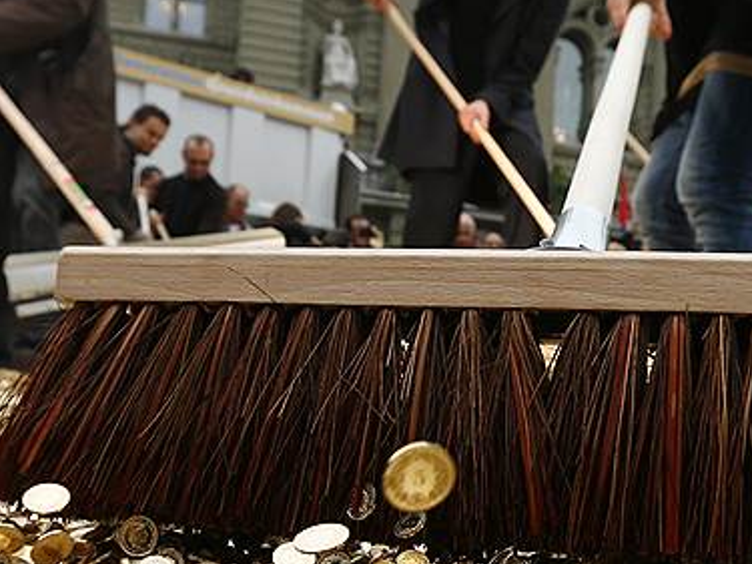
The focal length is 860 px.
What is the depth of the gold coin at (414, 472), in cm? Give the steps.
Edge pixels: (381, 476), (457, 476)
True span ≈ 2.1 cm
Span in pixels = 457 - 381 = 76 px
Distance = focal length × true span / span in pixels = 860 × 2.1 / 76 = 23.8 cm
